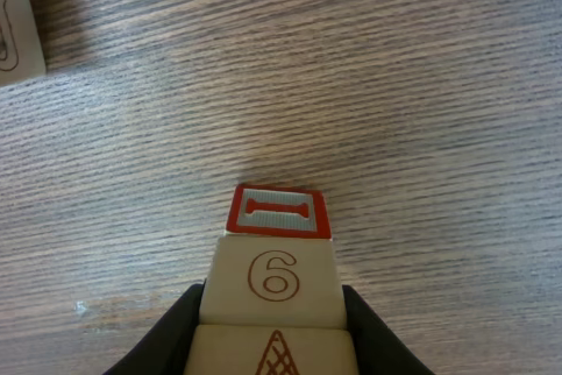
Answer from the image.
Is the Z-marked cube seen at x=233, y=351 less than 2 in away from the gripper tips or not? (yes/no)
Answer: yes
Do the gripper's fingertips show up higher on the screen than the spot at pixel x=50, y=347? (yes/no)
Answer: yes
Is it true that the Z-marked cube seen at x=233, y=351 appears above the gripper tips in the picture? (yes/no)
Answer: no
